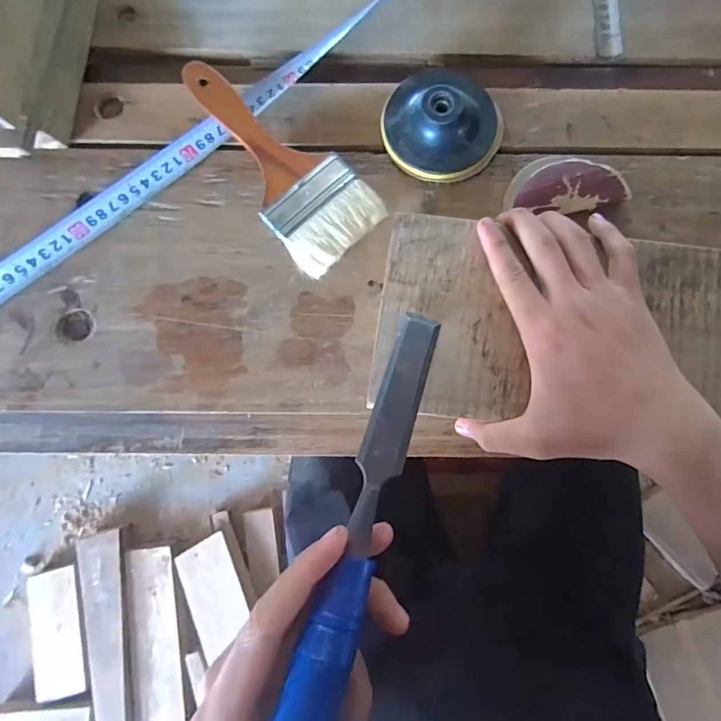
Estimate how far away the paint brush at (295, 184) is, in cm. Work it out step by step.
Opposite edges: (184, 66), (353, 245)
Actual span across the view ≈ 18.9 cm
Apparent span = √((353 − 184)² + (245 − 66)²) = 246 px
Focal length ≈ 430 px
Distance = focal length × actual span / apparent span = 430 × 18.9 / 246 = 33.0 cm
